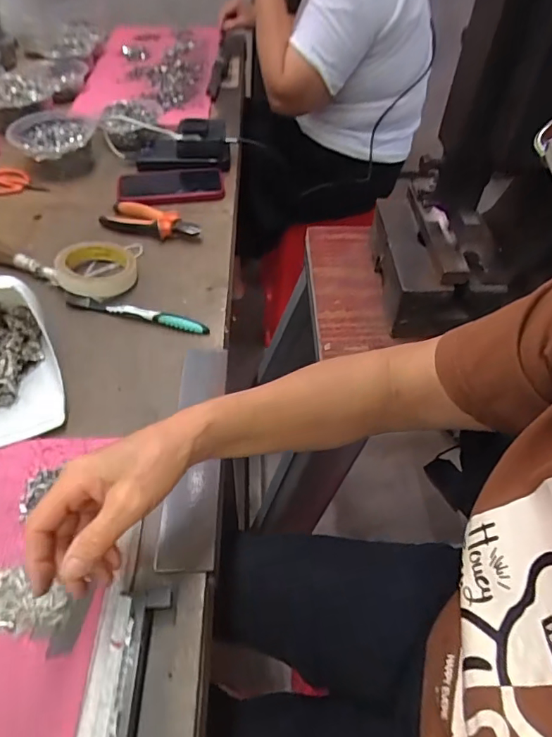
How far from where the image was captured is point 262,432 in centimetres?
39.7

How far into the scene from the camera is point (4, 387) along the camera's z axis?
0.504 meters

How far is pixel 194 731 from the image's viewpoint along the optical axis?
34.6 cm

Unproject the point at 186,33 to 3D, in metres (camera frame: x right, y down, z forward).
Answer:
(-0.218, -0.813, 1.205)

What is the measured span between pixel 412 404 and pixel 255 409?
13.9cm

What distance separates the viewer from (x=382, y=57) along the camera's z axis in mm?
963

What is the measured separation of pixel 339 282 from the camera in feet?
2.355

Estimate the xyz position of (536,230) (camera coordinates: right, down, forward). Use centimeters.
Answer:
(32.3, -17.0, 61.4)

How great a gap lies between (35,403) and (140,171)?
1.576ft

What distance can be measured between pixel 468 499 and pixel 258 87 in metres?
1.155

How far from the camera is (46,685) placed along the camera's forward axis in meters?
0.355

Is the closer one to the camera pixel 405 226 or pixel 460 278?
pixel 460 278

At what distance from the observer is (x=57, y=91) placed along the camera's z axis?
1.020m

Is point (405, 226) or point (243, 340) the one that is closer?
point (405, 226)

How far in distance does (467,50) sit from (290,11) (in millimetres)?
894

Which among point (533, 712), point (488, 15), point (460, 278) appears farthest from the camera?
point (460, 278)

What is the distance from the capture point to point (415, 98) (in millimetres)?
1049

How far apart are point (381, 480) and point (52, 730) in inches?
37.41

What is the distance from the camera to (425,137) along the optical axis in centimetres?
114.4

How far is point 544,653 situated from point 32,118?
3.184 ft

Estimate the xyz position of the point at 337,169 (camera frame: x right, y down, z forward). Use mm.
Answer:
(135, -435, 1086)

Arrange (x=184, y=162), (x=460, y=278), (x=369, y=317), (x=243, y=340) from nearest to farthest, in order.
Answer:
1. (x=460, y=278)
2. (x=369, y=317)
3. (x=184, y=162)
4. (x=243, y=340)

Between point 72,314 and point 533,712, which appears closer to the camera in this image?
point 533,712
